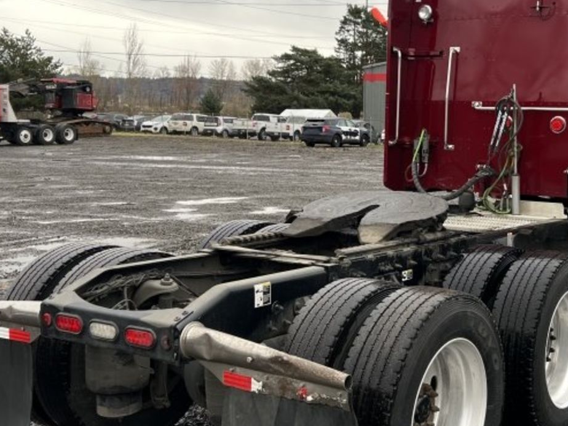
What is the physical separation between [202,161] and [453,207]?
83.1ft

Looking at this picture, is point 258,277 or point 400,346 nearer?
point 400,346

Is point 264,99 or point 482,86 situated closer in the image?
point 482,86

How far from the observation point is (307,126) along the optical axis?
46.1m

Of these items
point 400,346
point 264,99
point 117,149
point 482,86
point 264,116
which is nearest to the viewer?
point 400,346

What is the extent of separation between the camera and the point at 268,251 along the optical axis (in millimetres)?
4508

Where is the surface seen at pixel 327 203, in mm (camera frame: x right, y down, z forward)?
(269, -57, 5003)

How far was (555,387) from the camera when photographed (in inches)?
174

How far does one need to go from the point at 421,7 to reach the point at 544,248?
2318mm

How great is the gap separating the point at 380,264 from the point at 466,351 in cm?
81

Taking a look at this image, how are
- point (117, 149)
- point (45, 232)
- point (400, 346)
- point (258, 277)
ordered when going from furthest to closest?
point (117, 149) → point (45, 232) → point (258, 277) → point (400, 346)

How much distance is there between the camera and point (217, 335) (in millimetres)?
2960

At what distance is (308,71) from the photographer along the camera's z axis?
71636 mm

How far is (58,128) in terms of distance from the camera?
145ft

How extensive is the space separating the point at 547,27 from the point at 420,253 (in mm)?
2458

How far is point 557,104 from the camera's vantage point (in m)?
5.89

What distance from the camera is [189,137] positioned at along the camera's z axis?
5664 centimetres

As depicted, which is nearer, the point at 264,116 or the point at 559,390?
the point at 559,390

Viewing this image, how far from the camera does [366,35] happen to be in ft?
243

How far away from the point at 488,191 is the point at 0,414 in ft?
12.2

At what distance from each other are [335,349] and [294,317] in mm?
568

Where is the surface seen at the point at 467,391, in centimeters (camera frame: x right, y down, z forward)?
(80, 78, 354)

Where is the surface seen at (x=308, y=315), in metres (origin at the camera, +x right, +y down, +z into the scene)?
(0.10, 0.40, 3.27)
